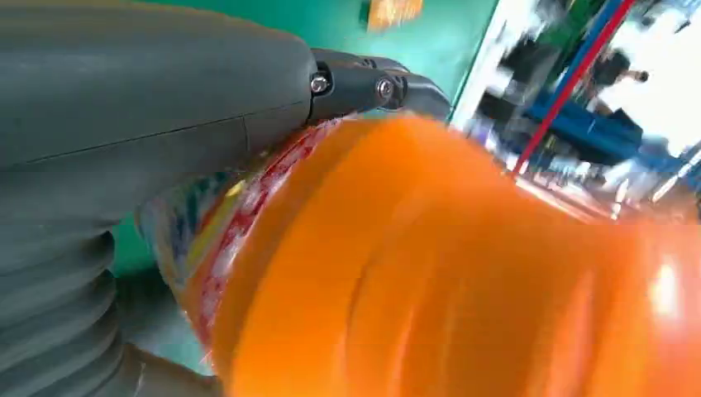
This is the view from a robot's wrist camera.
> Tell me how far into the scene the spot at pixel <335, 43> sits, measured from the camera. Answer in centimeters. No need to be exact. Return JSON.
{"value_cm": 40}
